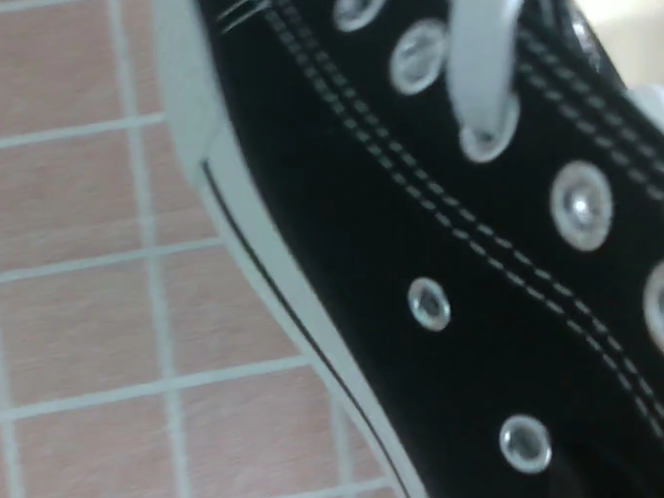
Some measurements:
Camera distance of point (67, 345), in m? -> 0.262 m.
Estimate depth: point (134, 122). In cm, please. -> 27.0 cm.
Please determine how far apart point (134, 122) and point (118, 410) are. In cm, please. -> 8.7 cm.
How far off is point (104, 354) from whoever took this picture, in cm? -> 26.2 cm.
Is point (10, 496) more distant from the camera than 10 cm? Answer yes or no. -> Yes.
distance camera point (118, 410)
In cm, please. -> 26.1 cm.
